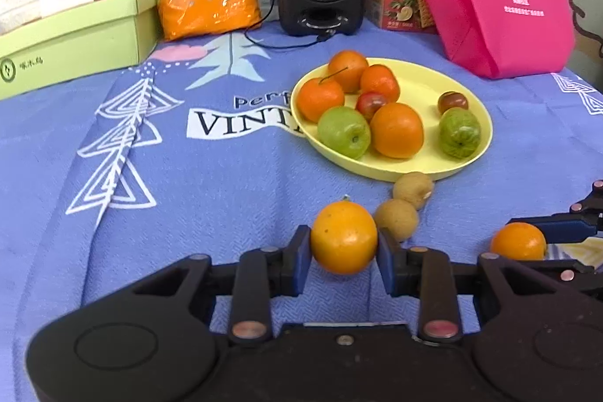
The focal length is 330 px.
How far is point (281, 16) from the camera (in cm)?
43.8
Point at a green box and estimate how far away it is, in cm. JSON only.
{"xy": [113, 33], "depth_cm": 32.1}
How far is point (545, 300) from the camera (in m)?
0.06
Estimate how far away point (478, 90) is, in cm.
37.2
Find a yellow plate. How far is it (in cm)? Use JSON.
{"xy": [422, 84], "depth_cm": 35.7}
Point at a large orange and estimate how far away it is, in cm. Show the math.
Location: (344, 233)
Edge pixels: (344, 200), (344, 274)
Apparent size = 274 − 200 = 74 px
Real size ≈ 3.2 cm
Distance from the camera = focal length × real size ÷ apparent size = 330 × 3.2 ÷ 74 = 14.3 cm
